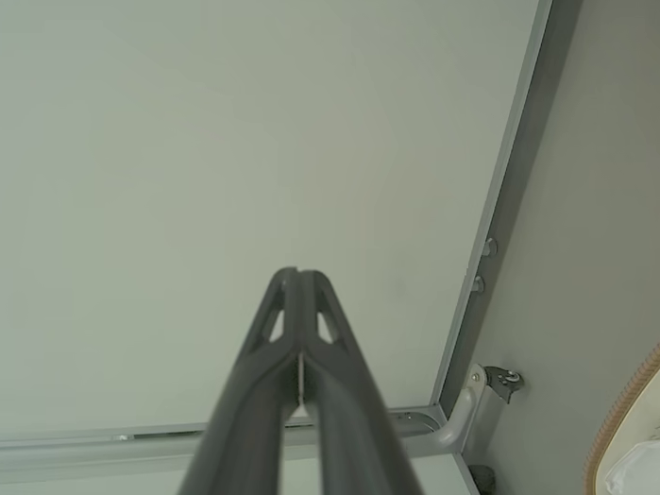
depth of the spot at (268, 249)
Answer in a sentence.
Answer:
The scene depth at the spot at (268, 249) is 30.9 in.
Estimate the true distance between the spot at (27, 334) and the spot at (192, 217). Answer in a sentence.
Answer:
Between the spot at (27, 334) and the spot at (192, 217), the distance is 15.0 in.
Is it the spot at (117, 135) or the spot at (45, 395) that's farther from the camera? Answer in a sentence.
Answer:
Comparing how far the spot at (117, 135) and the spot at (45, 395) are from the camera, the farther is the spot at (45, 395).
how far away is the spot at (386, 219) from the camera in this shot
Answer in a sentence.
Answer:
The distance from the camera to the spot at (386, 219) is 31.2 in.
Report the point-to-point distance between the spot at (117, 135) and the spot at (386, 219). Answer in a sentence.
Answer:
A string stretched from the spot at (117, 135) to the spot at (386, 219) would measure 17.4 in.
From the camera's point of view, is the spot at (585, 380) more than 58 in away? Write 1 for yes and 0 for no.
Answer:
0
